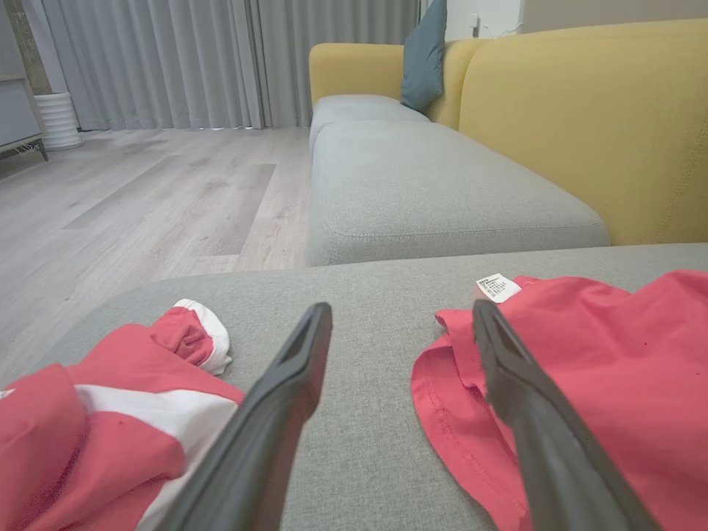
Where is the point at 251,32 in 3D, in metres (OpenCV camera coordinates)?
(-0.859, -1.973, 3.207)

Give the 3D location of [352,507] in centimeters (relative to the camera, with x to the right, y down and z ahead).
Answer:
(-0.1, 12.7, 18.3)

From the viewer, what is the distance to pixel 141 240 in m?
1.397

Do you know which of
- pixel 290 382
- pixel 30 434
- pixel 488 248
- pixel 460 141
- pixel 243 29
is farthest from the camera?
pixel 243 29

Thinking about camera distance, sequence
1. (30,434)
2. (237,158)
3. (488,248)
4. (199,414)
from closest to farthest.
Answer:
1. (30,434)
2. (199,414)
3. (488,248)
4. (237,158)

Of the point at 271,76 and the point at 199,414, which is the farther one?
the point at 271,76

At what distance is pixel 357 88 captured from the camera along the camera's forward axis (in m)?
2.634

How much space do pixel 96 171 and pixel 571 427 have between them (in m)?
2.731

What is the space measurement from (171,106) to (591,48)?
355.8cm

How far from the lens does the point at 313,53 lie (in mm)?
2602

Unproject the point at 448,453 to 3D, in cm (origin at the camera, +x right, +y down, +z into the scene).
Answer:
(5.3, 10.7, 19.5)

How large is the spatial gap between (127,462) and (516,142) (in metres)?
1.133

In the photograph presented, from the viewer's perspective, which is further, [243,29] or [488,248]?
[243,29]

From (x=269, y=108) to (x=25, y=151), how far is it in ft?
6.013

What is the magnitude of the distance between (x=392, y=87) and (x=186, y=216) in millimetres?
1769

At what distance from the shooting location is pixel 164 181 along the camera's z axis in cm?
204.4

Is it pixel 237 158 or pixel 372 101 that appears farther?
pixel 237 158

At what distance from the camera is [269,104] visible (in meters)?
3.494

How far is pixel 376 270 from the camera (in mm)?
414

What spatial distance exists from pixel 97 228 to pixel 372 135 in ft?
3.717

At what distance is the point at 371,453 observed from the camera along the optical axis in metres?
0.208

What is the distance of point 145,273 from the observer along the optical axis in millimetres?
1176

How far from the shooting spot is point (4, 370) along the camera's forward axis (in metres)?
0.832
